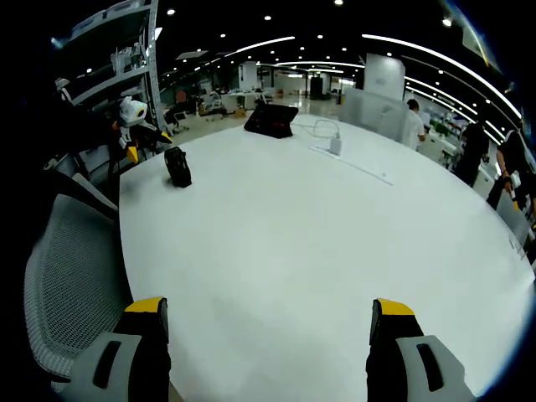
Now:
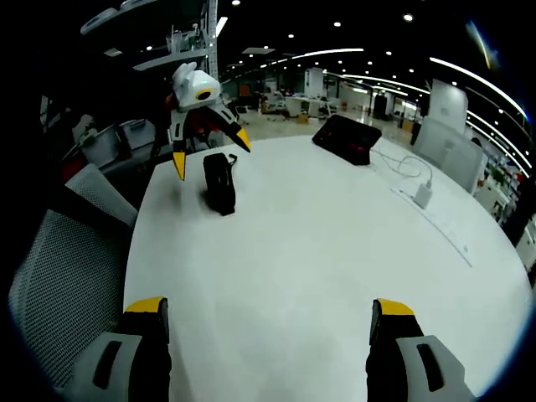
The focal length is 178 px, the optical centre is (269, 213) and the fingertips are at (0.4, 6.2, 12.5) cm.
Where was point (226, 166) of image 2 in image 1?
[181, 153]
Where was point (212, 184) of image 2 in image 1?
[172, 169]
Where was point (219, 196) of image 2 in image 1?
[179, 174]
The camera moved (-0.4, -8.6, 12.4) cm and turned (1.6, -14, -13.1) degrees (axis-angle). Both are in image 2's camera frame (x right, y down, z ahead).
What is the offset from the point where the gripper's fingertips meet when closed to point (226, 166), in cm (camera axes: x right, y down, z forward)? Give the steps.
Same point in image 1: (181, 153)
Lens distortion: too large to triangulate
Estimated depth ≈ 30.5 cm
Right of the camera ≈ -7.7 cm
Down from the camera ≈ -8.5 cm
From the fingertips = (right, down, depth) - fingertips = (-7.7, -8.5, 30.5) - (0.4, 6.2, 12.5) = (-8.1, -14.7, 18.0) cm
Between the fingers? no
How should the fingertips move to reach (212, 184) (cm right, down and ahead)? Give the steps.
Same point in image 1: (172, 169)
Lens distortion: too large to triangulate
Estimated depth ≈ 29.2 cm
Right of the camera ≈ -9.8 cm
Down from the camera ≈ -5.0 cm
From the fingertips = (right, down, depth) - fingertips = (-9.8, -5.0, 29.2) - (0.4, 6.2, 12.5) = (-10.2, -11.2, 16.7) cm
Between the fingers? no
